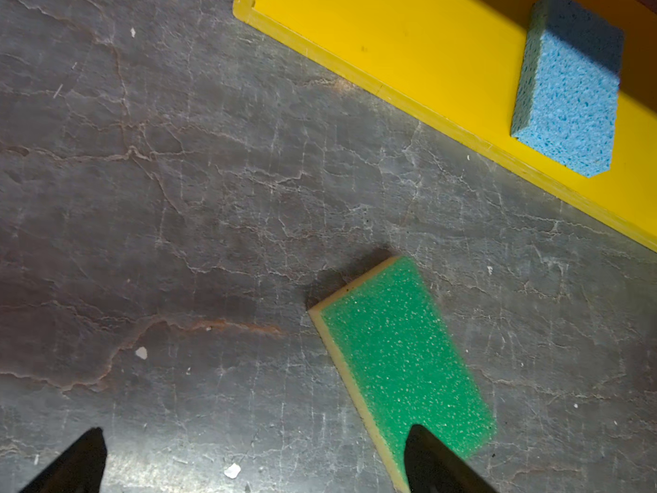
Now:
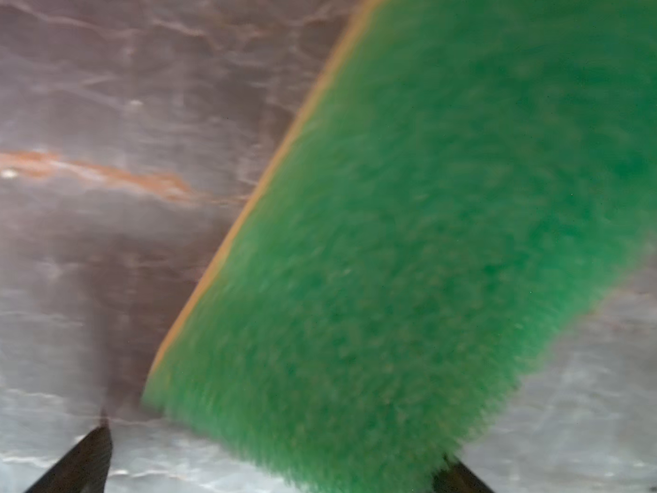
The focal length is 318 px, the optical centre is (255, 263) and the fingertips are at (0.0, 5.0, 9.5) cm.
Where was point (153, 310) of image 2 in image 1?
[265, 387]
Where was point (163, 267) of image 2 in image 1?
[271, 365]
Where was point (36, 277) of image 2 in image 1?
[213, 375]
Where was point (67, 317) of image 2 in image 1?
[226, 395]
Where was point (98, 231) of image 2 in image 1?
[244, 351]
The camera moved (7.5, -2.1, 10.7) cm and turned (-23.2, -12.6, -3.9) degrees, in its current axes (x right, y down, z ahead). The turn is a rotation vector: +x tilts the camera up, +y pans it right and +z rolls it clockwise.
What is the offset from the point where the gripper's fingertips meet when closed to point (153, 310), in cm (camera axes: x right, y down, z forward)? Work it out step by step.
Match in image 1: (265, 387)
Lens distortion: small
Corrected for the turn = (265, 387) rotated by (23.2, 12.6, 3.9) degrees = (330, 256)
Parallax in x = 330 - 153 = 177 px
Pixels from centre = 330 - 255 = 75 px
Depth = (focal length * move right - pixels from centre * move ahead) / parallax = (318 * 7.5 - 75 * 10.7) / 177 = (2385 - 802.5) / 177 = 1582.5 / 177 = 8.9 cm
Right of the camera = (x - centre x) * depth / focal length = (153 - 255) * 8.9 / 318 = -2.9 cm
Down from the camera = (y - centre y) * depth / focal length = (310 - 263) * 8.9 / 318 = 1.3 cm
From the fingertips = (right, down, depth) - fingertips = (-2.9, 1.3, 8.9) - (0.0, 5.0, 9.5) = (-2.9, -3.7, -0.6) cm
Between the fingers? no
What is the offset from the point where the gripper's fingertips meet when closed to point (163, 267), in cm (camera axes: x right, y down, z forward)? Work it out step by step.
Match in image 1: (271, 365)
Lens distortion: small
Corrected for the turn = (271, 365) rotated by (23.2, 12.6, 3.9) degrees = (339, 237)
Parallax in x = 339 - 163 = 176 px
Pixels from centre = 339 - 255 = 84 px
Depth = (focal length * move right - pixels from centre * move ahead) / parallax = (318 * 7.5 - 84 * 10.7) / 176 = (2385 - 898.8) / 176 = 1486.2 / 176 = 8.4 cm
Right of the camera = (x - centre x) * depth / focal length = (163 - 255) * 8.4 / 318 = -2.4 cm
Down from the camera = (y - centre y) * depth / focal length = (267 - 263) * 8.4 / 318 = 0.1 cm
From the fingertips = (right, down, depth) - fingertips = (-2.4, 0.1, 8.4) - (0.0, 5.0, 9.5) = (-2.4, -4.9, -1.1) cm
Between the fingers? no
